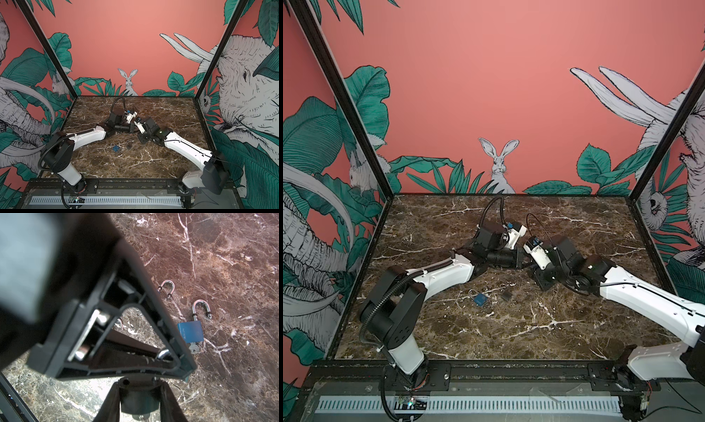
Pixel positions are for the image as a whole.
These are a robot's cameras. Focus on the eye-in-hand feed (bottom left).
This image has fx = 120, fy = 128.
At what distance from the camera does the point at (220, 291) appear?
Around 257 millimeters.
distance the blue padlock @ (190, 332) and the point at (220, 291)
~114 millimeters
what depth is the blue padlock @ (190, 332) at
About 229 millimeters from the camera.
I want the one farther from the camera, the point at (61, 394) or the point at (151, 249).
The point at (151, 249) sits farther back.
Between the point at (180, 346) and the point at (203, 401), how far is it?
Looks like 225 millimeters.
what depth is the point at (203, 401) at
I'd estimate 216 millimeters.
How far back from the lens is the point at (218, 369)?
That's 226 millimeters.
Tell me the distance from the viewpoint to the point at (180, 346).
About 64 millimeters from the camera.
